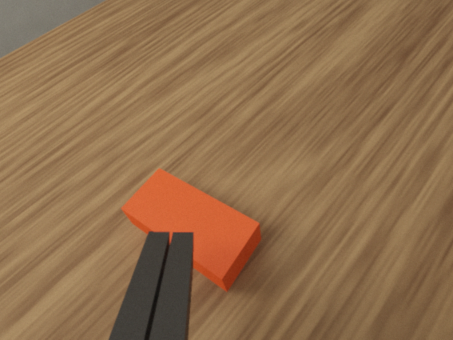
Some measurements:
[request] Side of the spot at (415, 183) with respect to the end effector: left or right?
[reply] right
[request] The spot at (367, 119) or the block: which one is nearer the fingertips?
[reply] block
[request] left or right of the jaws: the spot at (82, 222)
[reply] left
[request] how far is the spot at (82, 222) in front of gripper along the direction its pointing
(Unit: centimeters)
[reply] 5.4
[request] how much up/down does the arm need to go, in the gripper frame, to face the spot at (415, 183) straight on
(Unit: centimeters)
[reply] 0.6 up
